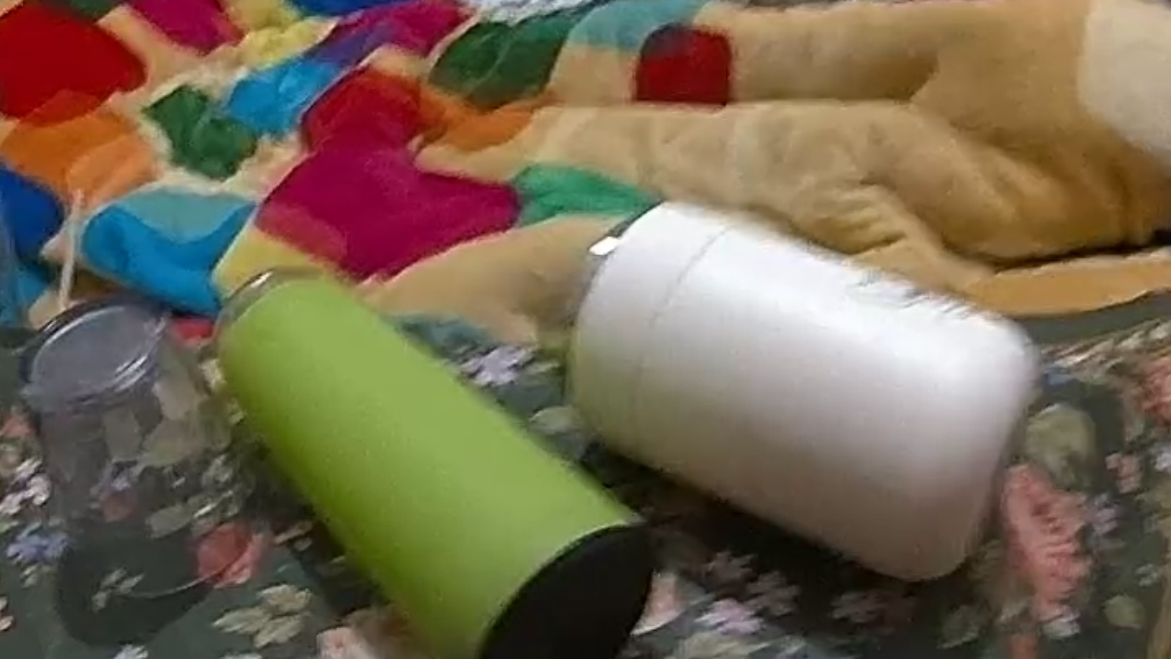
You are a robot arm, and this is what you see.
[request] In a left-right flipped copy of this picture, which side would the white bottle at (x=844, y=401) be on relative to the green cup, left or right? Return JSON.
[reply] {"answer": "left"}
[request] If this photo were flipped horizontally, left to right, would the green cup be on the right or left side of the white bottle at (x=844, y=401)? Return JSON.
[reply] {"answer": "right"}
